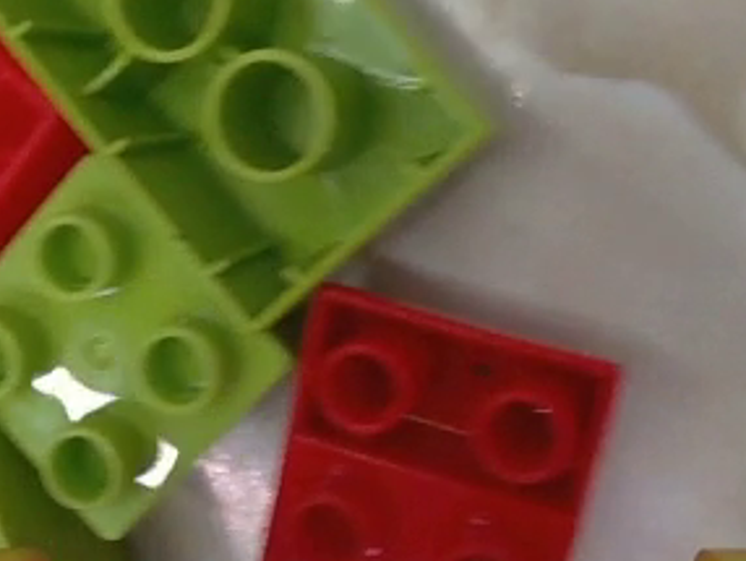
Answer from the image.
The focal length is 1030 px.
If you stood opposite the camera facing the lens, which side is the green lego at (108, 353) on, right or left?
Right

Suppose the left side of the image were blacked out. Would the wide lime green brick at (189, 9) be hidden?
Yes

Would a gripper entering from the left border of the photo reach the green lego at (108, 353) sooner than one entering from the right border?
Yes

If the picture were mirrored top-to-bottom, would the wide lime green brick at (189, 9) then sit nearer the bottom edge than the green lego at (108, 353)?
Yes

